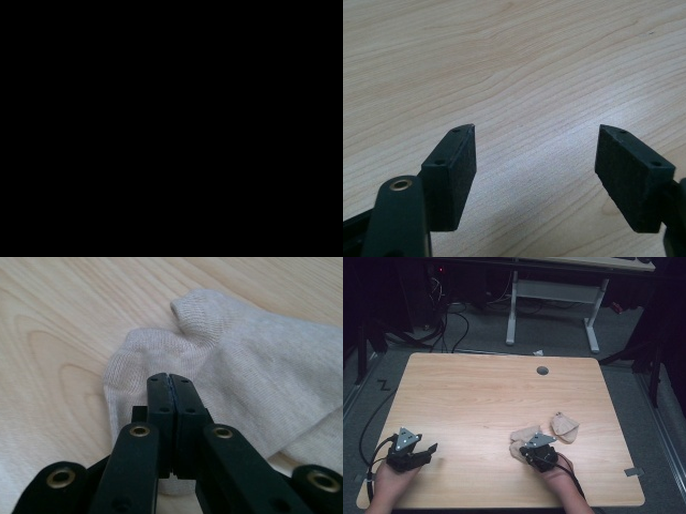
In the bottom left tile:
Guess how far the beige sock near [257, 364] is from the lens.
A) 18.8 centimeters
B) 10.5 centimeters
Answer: B
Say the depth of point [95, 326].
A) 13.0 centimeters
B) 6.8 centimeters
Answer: A
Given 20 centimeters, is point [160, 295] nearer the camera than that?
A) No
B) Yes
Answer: B
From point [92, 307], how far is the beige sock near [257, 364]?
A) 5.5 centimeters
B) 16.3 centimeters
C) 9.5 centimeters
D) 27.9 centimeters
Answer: C
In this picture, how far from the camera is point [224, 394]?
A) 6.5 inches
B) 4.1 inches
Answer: B
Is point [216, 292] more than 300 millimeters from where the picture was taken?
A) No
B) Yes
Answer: A
